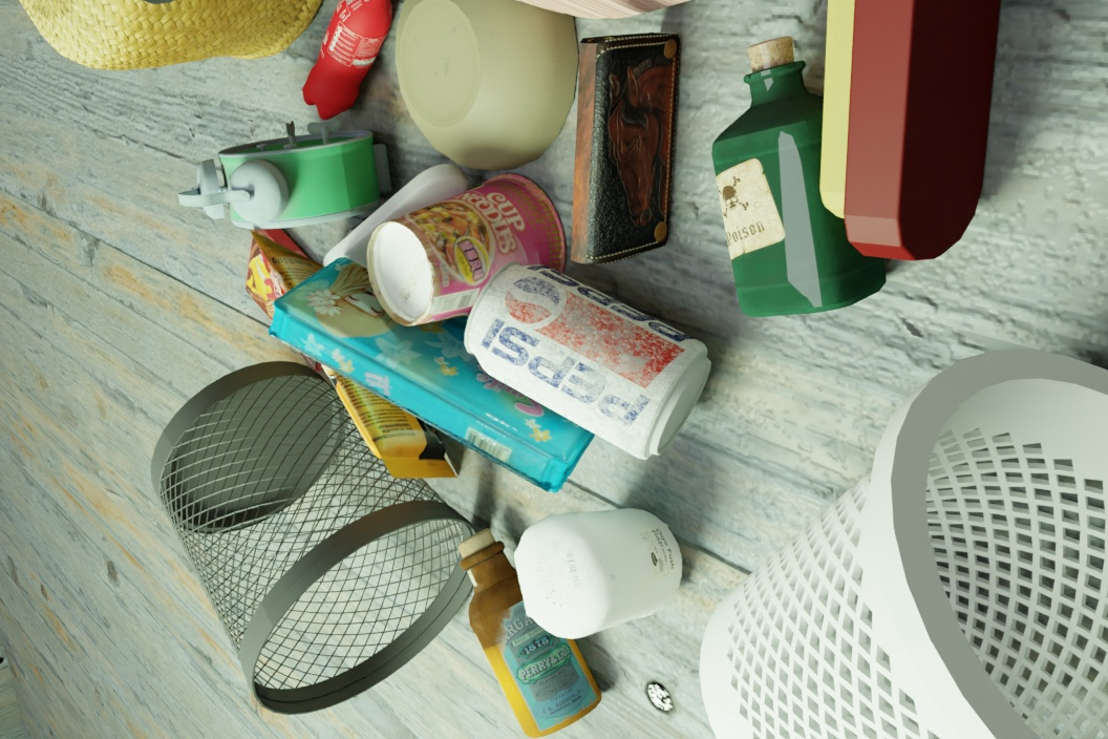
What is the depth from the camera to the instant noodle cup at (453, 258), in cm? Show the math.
Opposite edges: (373, 290), (557, 213)
Actual span across the view ≈ 13.6 cm
Span in the image = √((557 - 373)² + (290 - 213)²) = 199 px
Focal length ≈ 960 px
Depth = focal length × actual span / span in the image = 960 × 13.6 / 199 = 65.6 cm
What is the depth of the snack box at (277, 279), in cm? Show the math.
Opposite edges: (295, 243), (248, 294)
Actual span across the view ≈ 6.6 cm
Span in the image = √((295 - 248)² + (294 - 243)²) = 69 px
Depth = focal length × actual span / span in the image = 960 × 6.6 / 69 = 91.8 cm
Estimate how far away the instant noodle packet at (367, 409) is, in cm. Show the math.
Opposite edges: (251, 233), (443, 478)
Actual span across the view ≈ 25.0 cm
Span in the image = √((443 - 251)² + (478 - 233)²) = 311 px
Depth = focal length × actual span / span in the image = 960 × 25.0 / 311 = 77.2 cm
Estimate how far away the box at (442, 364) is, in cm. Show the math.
Opposite edges: (291, 290), (583, 455)
Actual span across the view ≈ 22.9 cm
Span in the image = √((583 - 291)² + (455 - 290)²) = 335 px
Depth = focal length × actual span / span in the image = 960 × 22.9 / 335 = 65.6 cm
